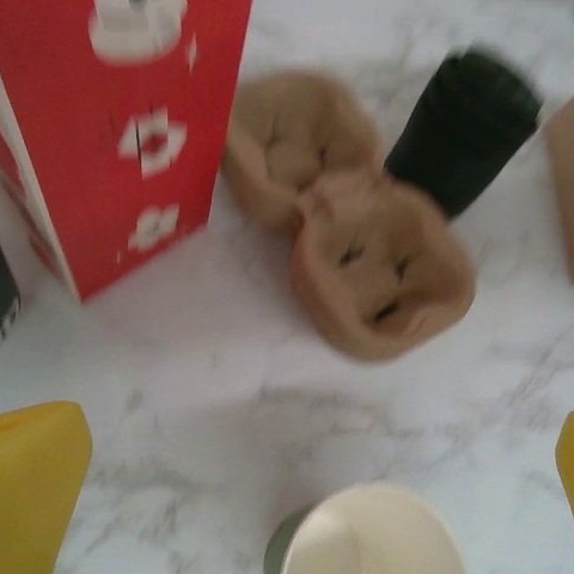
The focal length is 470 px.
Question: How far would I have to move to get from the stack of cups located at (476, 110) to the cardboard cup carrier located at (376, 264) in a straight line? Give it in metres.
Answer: 0.133

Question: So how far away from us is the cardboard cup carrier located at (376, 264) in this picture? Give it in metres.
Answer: 0.340

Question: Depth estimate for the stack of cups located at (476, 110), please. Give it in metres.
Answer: 0.336

